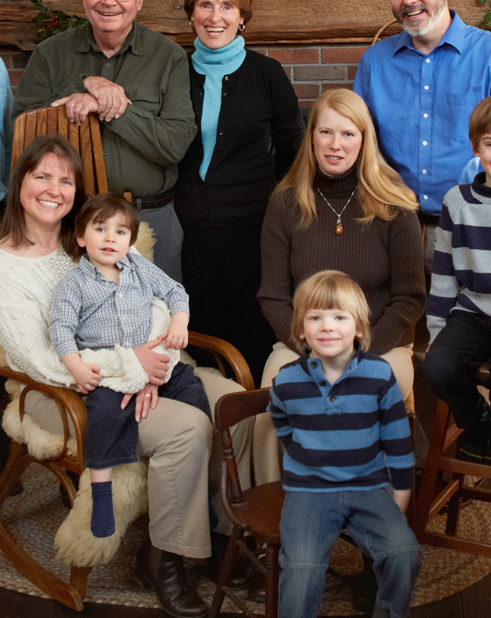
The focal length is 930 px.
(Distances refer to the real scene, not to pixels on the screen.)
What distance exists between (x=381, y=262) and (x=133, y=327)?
0.69m

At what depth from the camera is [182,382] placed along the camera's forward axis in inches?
96.5

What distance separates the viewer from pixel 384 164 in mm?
2556

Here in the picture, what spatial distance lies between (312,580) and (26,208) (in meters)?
1.14

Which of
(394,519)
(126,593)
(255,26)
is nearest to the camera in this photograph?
(394,519)

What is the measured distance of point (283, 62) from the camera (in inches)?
149

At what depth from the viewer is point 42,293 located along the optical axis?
235 centimetres

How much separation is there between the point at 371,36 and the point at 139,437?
214 centimetres

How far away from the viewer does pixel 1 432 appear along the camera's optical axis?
11.6ft

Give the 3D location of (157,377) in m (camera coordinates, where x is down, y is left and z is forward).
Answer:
(0.17, 0.22, 2.32)

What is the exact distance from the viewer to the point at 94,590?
8.25 feet

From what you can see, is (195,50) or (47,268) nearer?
(47,268)

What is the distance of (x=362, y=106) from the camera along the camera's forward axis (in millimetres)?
2438

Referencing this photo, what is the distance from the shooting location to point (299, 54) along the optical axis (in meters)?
3.77

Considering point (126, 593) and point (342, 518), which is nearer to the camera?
point (342, 518)

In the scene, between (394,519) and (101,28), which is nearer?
(394,519)

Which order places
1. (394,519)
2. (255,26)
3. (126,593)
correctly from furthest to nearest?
(255,26) > (126,593) > (394,519)

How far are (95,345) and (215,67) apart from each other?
3.29ft

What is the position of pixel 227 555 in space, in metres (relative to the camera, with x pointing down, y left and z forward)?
(0.58, 0.04, 2.26)

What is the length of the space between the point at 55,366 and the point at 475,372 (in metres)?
1.01

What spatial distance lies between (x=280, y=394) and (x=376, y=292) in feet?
1.82

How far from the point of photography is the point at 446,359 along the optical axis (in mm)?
2218

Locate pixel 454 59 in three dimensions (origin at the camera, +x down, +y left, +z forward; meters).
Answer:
(-0.73, -0.61, 2.69)
